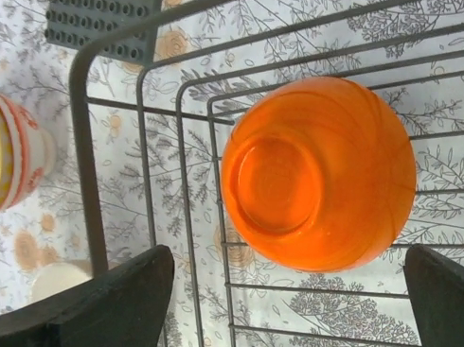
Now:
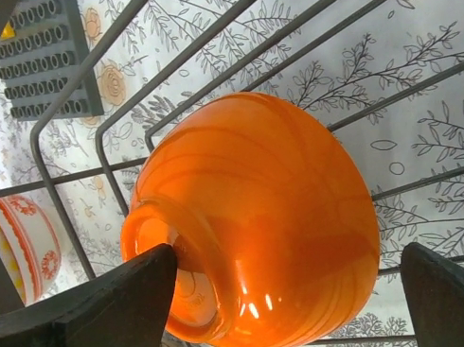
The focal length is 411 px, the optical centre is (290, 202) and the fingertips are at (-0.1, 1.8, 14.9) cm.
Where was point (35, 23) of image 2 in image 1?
out of view
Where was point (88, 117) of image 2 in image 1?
[133, 64]
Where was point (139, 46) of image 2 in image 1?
[215, 29]
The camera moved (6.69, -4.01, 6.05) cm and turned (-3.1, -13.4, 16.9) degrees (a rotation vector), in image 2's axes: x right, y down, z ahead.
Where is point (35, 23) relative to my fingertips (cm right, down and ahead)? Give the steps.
Same point in image 1: out of view, so can't triangulate
Depth by eye ≈ 28.3 cm
Right of the camera ≈ -17.8 cm
Down from the camera ≈ -12.5 cm
From the fingertips = (right, down, depth) - fingertips = (-17.8, -12.5, 28.3) - (-0.1, 1.8, 14.9) = (-17.7, -14.3, 13.4) cm
Between the fingers? no
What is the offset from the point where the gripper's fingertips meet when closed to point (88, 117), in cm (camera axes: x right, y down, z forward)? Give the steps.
Same point in image 1: (133, 64)
Lens distortion: small
Without the rotation = (133, 64) rotated by (3.1, 13.4, -16.9) degrees = (199, 85)
Shift in x = 199 - 88 = 111 px
Pixels from centre = 199 - 290 = -91 px
Depth = (focal length * move right - pixels from centre * move ahead) / shift = (411 * 6.69 - (-91) * 6.05) / 111 = (2749.59 - (-550.55)) / 111 = 3300.14 / 111 = 29.7 cm
Right of the camera ≈ -14.8 cm
Down from the camera ≈ -6.2 cm
From the fingertips = (right, down, depth) - fingertips = (-14.8, -6.2, 29.7) - (-0.1, 1.8, 14.9) = (-14.7, -8.0, 14.8) cm
Between the fingers? no
